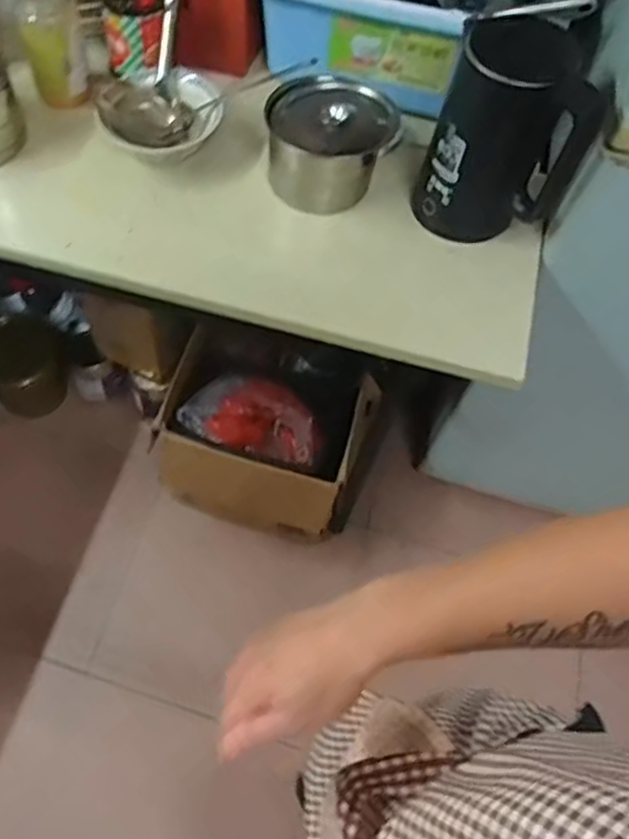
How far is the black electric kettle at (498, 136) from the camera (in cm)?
85.9
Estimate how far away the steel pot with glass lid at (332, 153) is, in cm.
96.3
